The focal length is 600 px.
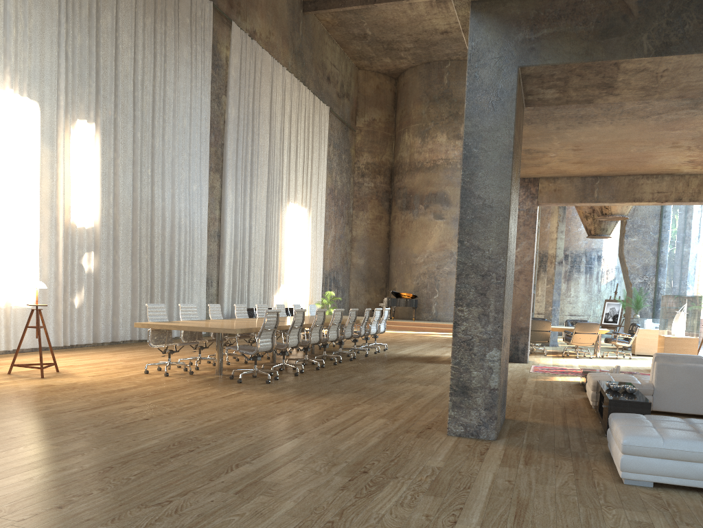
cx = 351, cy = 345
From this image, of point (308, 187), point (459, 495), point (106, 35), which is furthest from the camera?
point (308, 187)

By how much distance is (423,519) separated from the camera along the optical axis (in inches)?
134

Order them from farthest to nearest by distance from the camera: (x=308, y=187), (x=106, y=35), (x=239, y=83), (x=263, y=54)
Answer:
1. (x=308, y=187)
2. (x=263, y=54)
3. (x=239, y=83)
4. (x=106, y=35)

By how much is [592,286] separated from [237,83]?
1605 centimetres

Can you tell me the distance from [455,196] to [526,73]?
21.6m

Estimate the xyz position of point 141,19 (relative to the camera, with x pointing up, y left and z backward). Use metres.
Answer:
(7.02, 4.53, -13.00)

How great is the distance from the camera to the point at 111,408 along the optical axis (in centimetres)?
617

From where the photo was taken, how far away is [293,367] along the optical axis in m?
9.29

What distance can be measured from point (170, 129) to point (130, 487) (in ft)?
41.0

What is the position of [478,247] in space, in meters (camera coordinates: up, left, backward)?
(0.88, -1.14, -5.38)

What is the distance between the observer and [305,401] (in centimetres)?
708

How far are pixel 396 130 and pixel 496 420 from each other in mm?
25198

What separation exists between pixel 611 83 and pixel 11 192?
9361 mm

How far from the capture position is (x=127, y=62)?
12.8 metres

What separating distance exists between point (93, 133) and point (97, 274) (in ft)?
9.09

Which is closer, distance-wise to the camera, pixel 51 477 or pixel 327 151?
pixel 51 477

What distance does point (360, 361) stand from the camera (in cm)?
1168

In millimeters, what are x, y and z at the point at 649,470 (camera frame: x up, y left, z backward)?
(-863, -2063, -4173)

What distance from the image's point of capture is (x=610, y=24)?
494cm

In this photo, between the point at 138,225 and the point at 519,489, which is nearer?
the point at 519,489

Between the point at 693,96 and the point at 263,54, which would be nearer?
the point at 693,96

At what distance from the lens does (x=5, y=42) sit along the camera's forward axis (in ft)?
32.7

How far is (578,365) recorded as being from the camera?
42.0 ft
